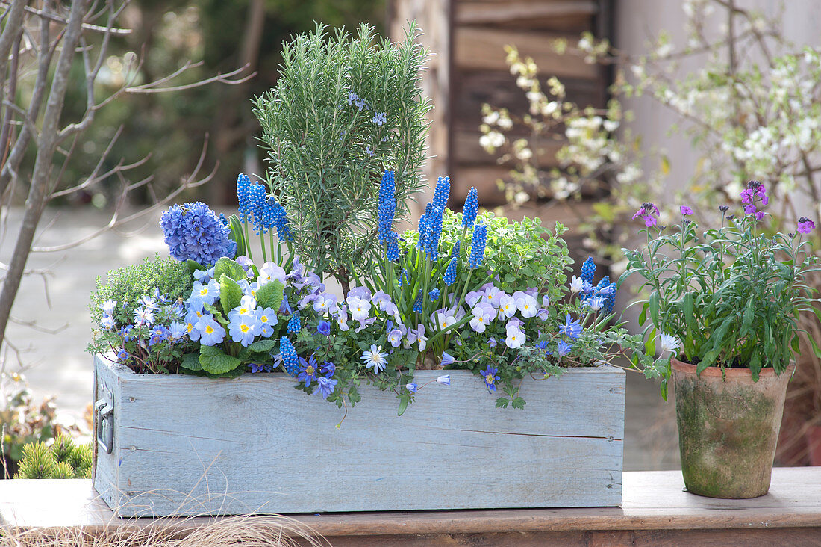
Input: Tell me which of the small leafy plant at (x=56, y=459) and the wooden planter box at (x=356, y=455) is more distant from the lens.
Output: The small leafy plant lies farther out.
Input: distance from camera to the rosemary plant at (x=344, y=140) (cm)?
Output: The depth is 135.9 cm.
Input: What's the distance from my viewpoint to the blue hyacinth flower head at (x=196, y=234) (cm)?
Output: That's 137.4 cm.
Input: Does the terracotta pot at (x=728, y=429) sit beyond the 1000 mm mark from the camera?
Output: yes
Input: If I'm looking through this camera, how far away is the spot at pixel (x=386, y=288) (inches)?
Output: Around 54.2 in.
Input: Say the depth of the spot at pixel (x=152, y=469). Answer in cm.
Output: That's 130.7 cm.
